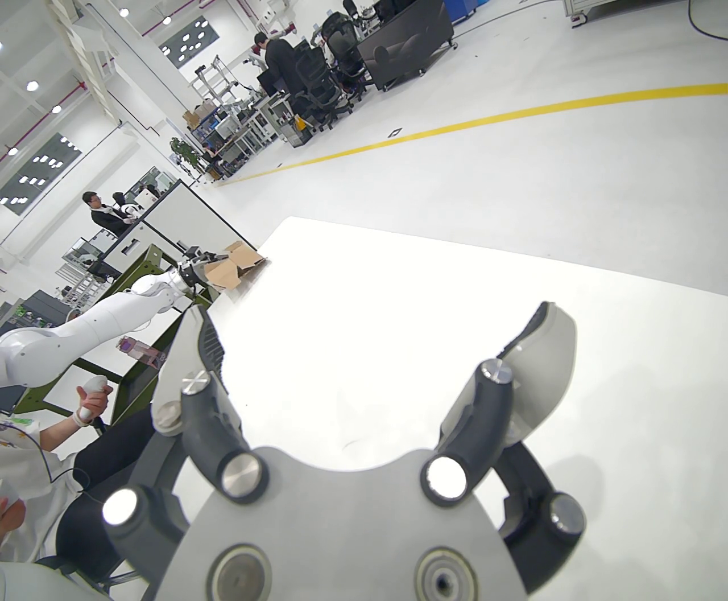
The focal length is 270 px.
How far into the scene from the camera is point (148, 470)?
2.54 inches

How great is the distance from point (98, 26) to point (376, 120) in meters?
5.160

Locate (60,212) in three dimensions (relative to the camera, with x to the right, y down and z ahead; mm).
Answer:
(-5210, -1251, 4409)

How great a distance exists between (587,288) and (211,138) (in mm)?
6172

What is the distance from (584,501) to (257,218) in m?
3.466

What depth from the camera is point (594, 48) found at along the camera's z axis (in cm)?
161.0

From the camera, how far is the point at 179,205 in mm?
1555

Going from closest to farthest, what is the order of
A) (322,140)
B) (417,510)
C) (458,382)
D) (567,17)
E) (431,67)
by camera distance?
(417,510)
(458,382)
(567,17)
(431,67)
(322,140)

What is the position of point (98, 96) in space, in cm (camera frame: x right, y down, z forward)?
(-489.5, -356.8, 471.7)

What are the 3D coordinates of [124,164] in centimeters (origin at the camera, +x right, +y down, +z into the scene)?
(-452.1, -232.6, 505.0)

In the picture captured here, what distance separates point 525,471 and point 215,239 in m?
1.838

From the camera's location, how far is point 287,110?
3699 mm

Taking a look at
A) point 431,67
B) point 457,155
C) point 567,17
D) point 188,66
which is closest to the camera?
point 457,155

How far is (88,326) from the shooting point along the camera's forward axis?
2.015ft

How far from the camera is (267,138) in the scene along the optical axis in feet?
16.840

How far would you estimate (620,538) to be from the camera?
0.487 ft

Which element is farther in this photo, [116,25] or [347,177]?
[116,25]

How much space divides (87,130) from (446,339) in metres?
7.488

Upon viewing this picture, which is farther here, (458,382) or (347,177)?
(347,177)

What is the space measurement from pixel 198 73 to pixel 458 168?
6.148m

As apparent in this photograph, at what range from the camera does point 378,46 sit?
273.9 centimetres

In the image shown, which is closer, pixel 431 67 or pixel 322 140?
pixel 431 67

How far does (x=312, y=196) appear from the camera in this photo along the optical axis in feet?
8.814
